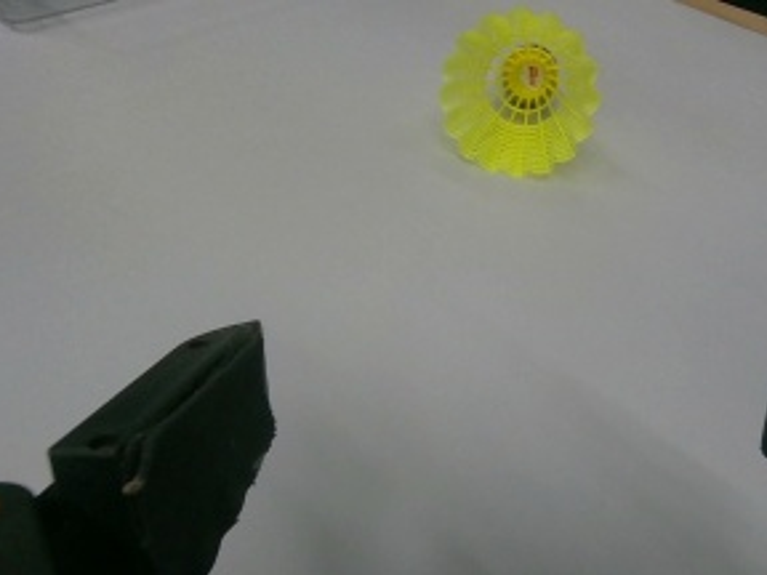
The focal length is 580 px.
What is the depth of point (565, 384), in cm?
17.9
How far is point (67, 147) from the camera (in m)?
0.233
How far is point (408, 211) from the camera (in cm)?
22.5
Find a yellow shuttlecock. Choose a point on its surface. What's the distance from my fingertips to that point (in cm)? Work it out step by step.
Where the fingertips would meet: pixel (503, 352), depth ≈ 11.2 cm
Yellow shuttlecock: pixel (517, 73), depth ≈ 24.6 cm
Forward = object depth - fingertip depth = 24.6 - 11.2 = 13.4 cm
Right of the fingertips ≈ 1.7 cm
Down from the fingertips ≈ -11.1 cm
Total distance = √(forward² + right² + down²) = √(13.4² + 1.7² + (-11.1)²) = 17.5 cm
